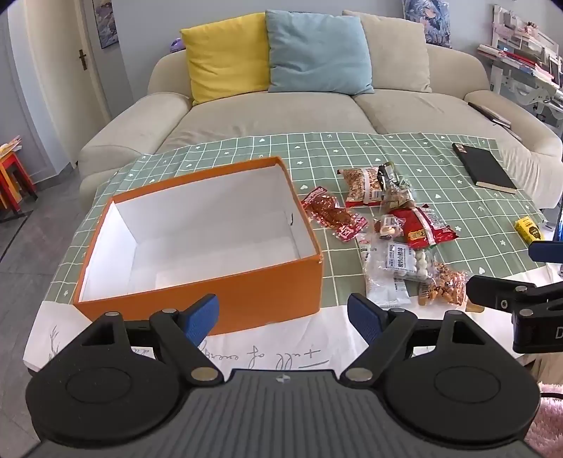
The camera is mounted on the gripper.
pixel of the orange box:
(225, 299)
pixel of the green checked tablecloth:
(457, 211)
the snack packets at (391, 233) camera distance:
14.6 inches
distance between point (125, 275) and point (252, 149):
17.6 inches
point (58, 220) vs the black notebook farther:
Point (58, 220)
